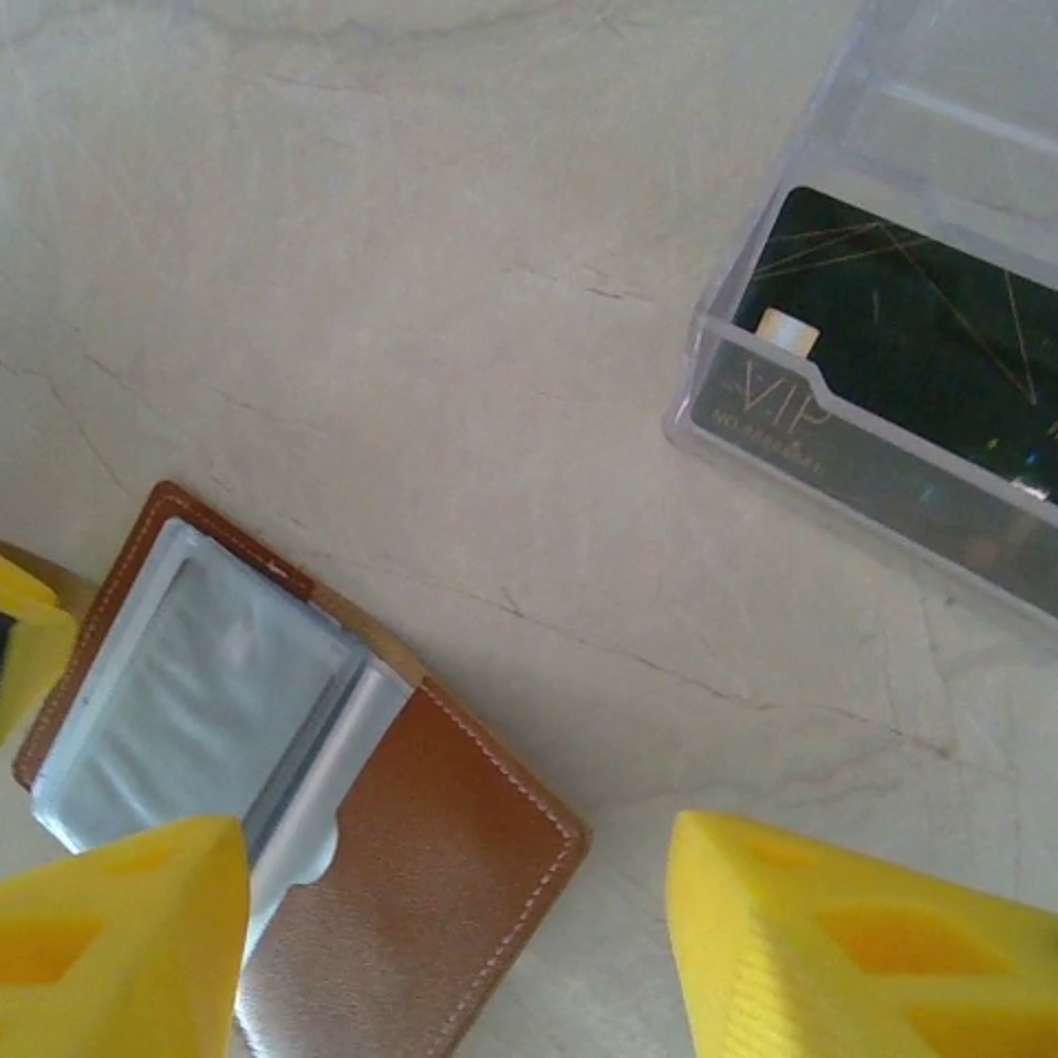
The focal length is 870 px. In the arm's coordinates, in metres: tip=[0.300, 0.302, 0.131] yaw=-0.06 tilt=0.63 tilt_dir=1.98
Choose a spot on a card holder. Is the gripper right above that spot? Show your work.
Card holder: pixel (380, 957)
Where the gripper would land: (610, 723)
Offset right in the image ≈ -0.051 m
Offset up in the image ≈ -0.051 m
Image right, in the arm's axes = (cos(yaw), sin(yaw)) = (cos(-0.06), sin(-0.06)) = (0.998, -0.060)
Image up, in the arm's axes = (-sin(yaw), cos(yaw)) = (0.060, 0.998)
Move = offset right × image right + offset up × image up = -0.051 × (0.998, -0.060) + (-0.051) × (0.060, 0.998) = (-0.054, -0.048) m
Target = tip + move = (0.300, 0.302) + (-0.054, -0.048) = (0.246, 0.254) m
Length of the move = √((-0.054)² + (-0.048)²) = 0.072 m
Lined up (within 0.02 m)? 0.072 ≥ 0.02, so no
